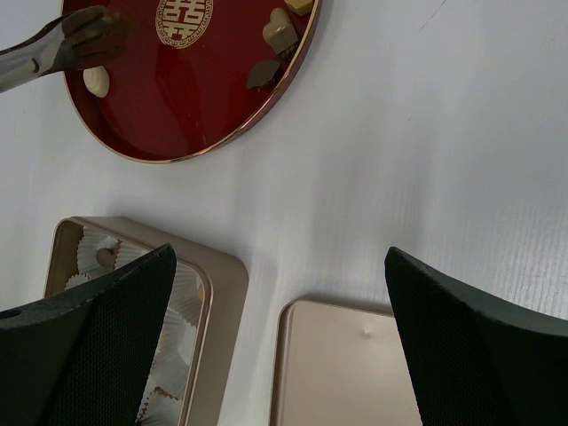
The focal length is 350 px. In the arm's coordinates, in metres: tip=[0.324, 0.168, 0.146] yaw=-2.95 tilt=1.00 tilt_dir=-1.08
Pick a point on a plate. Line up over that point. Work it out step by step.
Plate: pixel (178, 102)
Spot straight below the gripper: (353, 245)
Gap right in the picture ~ -0.166 m
Gap up in the picture ~ 0.135 m
Picture right, in the arm's axes = (cos(yaw), sin(yaw)) = (cos(-2.95), sin(-2.95)) = (-0.982, -0.190)
Picture up, in the arm's axes = (-sin(yaw), cos(yaw)) = (0.190, -0.982)
Move = gap right * picture right + gap up * picture up = -0.166 * (-0.982, -0.190) + 0.135 * (0.190, -0.982) = (0.189, -0.101) m
Goal = tip + move = (0.324, 0.168) + (0.189, -0.101) = (0.513, 0.067) m
Length of the move = sqrt(0.189**2 + (-0.101)**2) = 0.214 m
Lined up to begin with (within 0.02 m)? 0.214 >= 0.02, so no
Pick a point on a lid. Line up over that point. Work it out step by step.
Lid: pixel (342, 374)
Spot straight below the gripper: (353, 245)
Gap right in the picture ~ -0.010 m
Gap up in the picture ~ -0.101 m
Picture right, in the arm's axes = (cos(yaw), sin(yaw)) = (cos(-2.95), sin(-2.95)) = (-0.982, -0.190)
Picture up, in the arm's axes = (-sin(yaw), cos(yaw)) = (0.190, -0.982)
Move = gap right * picture right + gap up * picture up = -0.010 * (-0.982, -0.190) + (-0.101) * (0.190, -0.982) = (-0.009, 0.101) m
Goal = tip + move = (0.324, 0.168) + (-0.009, 0.101) = (0.315, 0.269) m
Length of the move = sqrt((-0.009)**2 + 0.101**2) = 0.101 m
Lined up to begin with (within 0.02 m)? 0.101 >= 0.02, so no
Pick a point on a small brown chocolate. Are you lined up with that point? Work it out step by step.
Small brown chocolate: pixel (264, 74)
Spot straight below the gripper: (353, 245)
Gap right in the picture ~ -0.067 m
Gap up in the picture ~ 0.139 m
Picture right, in the arm's axes = (cos(yaw), sin(yaw)) = (cos(-2.95), sin(-2.95)) = (-0.982, -0.190)
Picture up, in the arm's axes = (-sin(yaw), cos(yaw)) = (0.190, -0.982)
Move = gap right * picture right + gap up * picture up = -0.067 * (-0.982, -0.190) + 0.139 * (0.190, -0.982) = (0.092, -0.124) m
Goal = tip + move = (0.324, 0.168) + (0.092, -0.124) = (0.416, 0.044) m
Length of the move = sqrt(0.092**2 + (-0.124)**2) = 0.154 m
Lined up (within 0.02 m)? 0.154 >= 0.02, so no
